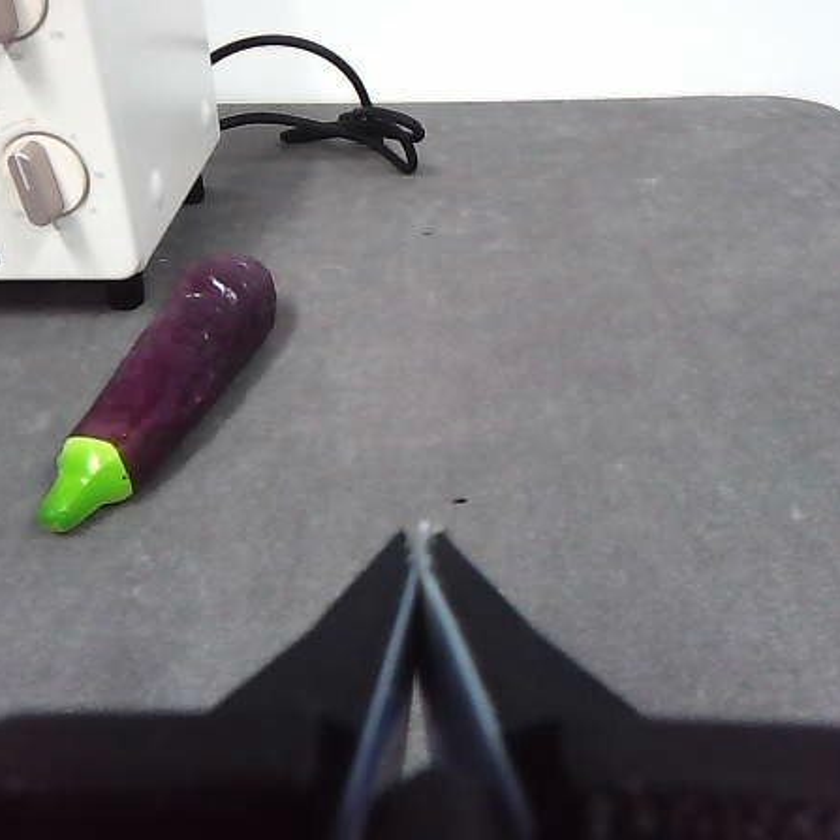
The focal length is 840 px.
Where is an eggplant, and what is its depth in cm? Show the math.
Position in the image: (168, 384)
Opposite edges: (117, 368), (195, 427)
Span in the image = sqrt((195 - 117)^2 + (427 - 368)^2) = 98 px
True span: about 3.7 cm
Distance = focal length * true span / span in the image = 840 * 3.7 / 98 = 31.7 cm
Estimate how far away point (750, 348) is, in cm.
41.0
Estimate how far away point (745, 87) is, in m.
0.754
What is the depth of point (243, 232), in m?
0.519
